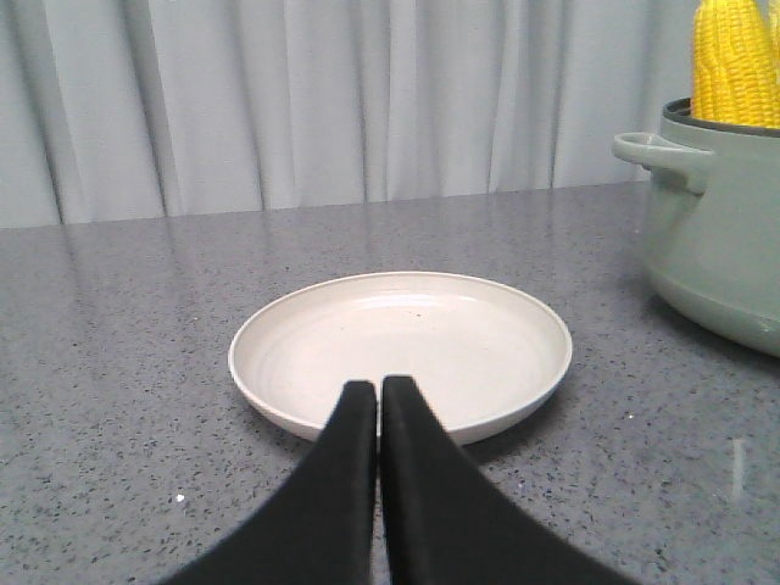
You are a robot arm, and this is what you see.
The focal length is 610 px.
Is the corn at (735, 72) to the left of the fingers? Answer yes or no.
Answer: No
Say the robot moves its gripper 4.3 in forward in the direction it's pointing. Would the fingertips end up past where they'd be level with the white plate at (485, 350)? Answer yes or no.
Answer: No
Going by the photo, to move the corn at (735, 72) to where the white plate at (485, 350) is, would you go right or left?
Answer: Left
